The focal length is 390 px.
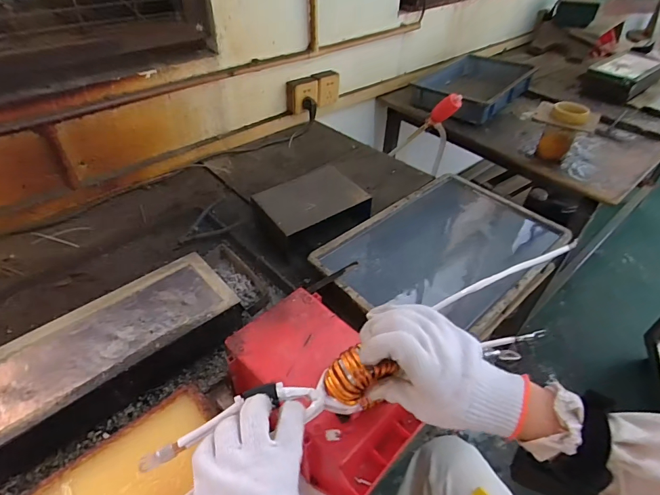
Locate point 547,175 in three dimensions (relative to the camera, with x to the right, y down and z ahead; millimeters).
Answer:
(621, -206, 1122)

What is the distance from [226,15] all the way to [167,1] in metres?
0.14

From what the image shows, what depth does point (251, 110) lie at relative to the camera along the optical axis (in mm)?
1118

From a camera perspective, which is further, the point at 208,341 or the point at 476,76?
the point at 476,76

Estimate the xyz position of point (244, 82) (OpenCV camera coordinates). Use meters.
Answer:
(-0.229, -0.445, 1.058)

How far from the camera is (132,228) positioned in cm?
83.9

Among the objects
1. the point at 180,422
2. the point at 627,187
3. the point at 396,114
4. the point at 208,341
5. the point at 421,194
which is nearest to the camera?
the point at 180,422

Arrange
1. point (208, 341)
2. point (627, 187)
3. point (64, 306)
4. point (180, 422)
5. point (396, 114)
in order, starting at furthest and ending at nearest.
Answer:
point (396, 114) → point (627, 187) → point (64, 306) → point (208, 341) → point (180, 422)

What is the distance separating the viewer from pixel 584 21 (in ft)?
5.91

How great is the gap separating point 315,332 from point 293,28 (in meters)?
0.91

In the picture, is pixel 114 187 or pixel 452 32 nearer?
pixel 114 187

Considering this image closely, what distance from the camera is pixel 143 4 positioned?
2.668 feet

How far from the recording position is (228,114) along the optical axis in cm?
107.9

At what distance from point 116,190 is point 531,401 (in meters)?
0.96

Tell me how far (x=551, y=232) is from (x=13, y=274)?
3.432 feet

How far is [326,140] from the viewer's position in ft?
3.86

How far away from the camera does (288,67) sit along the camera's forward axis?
113.1 centimetres

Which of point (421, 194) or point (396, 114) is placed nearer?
point (421, 194)

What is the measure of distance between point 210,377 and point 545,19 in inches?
91.08

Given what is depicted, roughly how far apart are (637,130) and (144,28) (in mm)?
1529

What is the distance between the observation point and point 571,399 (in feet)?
1.04

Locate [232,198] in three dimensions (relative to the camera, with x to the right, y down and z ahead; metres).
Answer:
(-0.236, -0.118, 0.944)

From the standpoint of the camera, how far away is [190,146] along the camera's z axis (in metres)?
1.04
